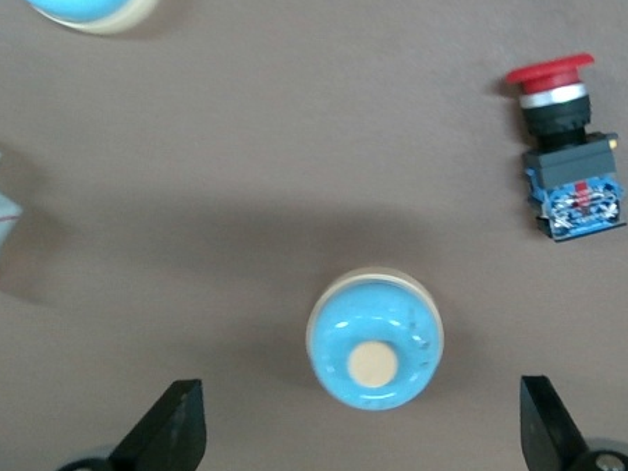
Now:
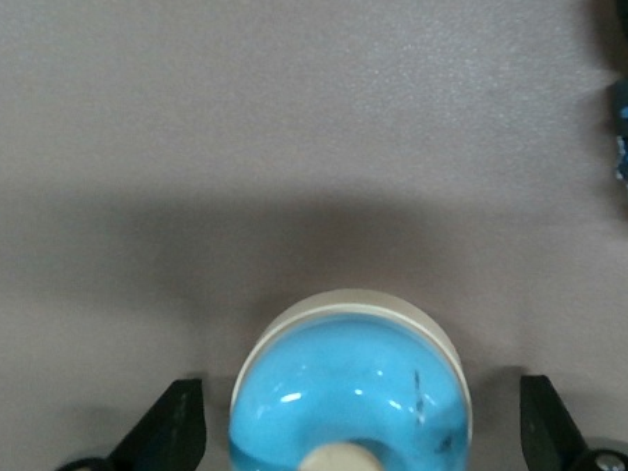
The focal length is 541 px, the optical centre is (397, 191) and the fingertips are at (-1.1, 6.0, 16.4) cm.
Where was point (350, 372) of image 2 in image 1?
[375, 309]
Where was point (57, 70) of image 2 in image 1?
[196, 131]
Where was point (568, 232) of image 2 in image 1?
[498, 235]
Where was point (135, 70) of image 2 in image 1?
[248, 137]
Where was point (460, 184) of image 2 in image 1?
[437, 207]
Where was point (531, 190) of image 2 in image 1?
[477, 211]
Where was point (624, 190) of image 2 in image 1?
[530, 212]
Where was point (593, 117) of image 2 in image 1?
[514, 170]
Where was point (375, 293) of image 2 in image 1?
[389, 268]
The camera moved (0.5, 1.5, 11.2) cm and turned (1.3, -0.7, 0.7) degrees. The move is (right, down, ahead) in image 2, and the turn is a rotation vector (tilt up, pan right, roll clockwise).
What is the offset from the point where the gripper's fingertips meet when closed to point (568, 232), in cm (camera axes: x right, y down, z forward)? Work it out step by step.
In image 1: (498, 235)
Lens distortion: small
Corrected for the turn = (498, 235) rotated by (-1.3, 0.7, -0.7) degrees = (506, 246)
Shift in x = 506 − 568 = -62 px
Pixels from centre = 506 − 397 = 109 px
Depth = (focal length × move right − pixels from centre × move ahead) ÷ shift = (541 × 0.5 − 109 × 11.2) ÷ (-62) = (270.5 − 1220.8) ÷ (-62) = -950.3 ÷ (-62) = 15.3 cm
Right of the camera = (x − centre x) × depth ÷ focal length = (568 − 397) × 15.3 ÷ 541 = 4.8 cm
Down from the camera = (y − centre y) × depth ÷ focal length = (232 − 191) × 15.3 ÷ 541 = 1.2 cm
Offset = (right, down, depth) − fingertips = (4.8, 1.2, 15.3) − (-1.1, 6.0, 16.4) = (5.9, -4.8, -1.1) cm
Would the fingertips close on that exact spot? no
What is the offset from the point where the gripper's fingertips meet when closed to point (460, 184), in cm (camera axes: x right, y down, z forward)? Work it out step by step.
In image 1: (437, 207)
Lens distortion: small
Corrected for the turn = (437, 207) rotated by (-1.3, 0.7, -0.7) degrees = (444, 219)
Shift in y = 219 − 184 = 35 px
Pixels from centre = 219 − 191 = 28 px
Depth = (focal length × move down − pixels from centre × move ahead) ÷ shift = (541 × 1.5 − 28 × 11.2) ÷ 35 = (811.5 − 313.6) ÷ 35 = 497.9 ÷ 35 = 14.2 cm
Right of the camera = (x − centre x) × depth ÷ focal length = (460 − 397) × 14.2 ÷ 541 = 1.7 cm
Down from the camera = (y − centre y) × depth ÷ focal length = (184 − 191) × 14.2 ÷ 541 = -0.2 cm
Offset = (right, down, depth) − fingertips = (1.7, -0.2, 14.2) − (-1.1, 6.0, 16.4) = (2.8, -6.2, -2.2) cm
Would the fingertips close on that exact spot? no
